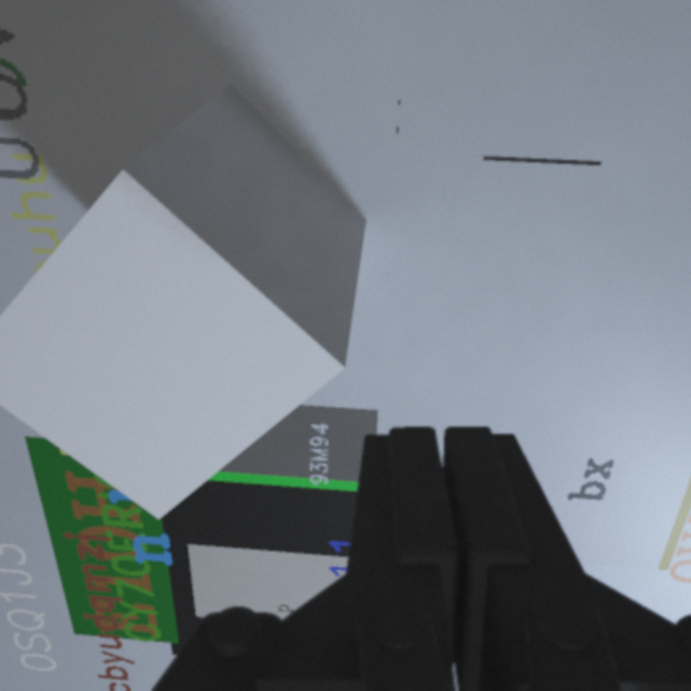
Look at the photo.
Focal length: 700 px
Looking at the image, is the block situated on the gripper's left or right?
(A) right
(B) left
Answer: (B) left
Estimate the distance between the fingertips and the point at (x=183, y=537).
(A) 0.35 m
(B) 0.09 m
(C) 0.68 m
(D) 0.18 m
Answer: (D) 0.18 m
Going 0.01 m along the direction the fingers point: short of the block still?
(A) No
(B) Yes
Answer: (B) Yes
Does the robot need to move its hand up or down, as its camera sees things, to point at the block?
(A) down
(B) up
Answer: (B) up
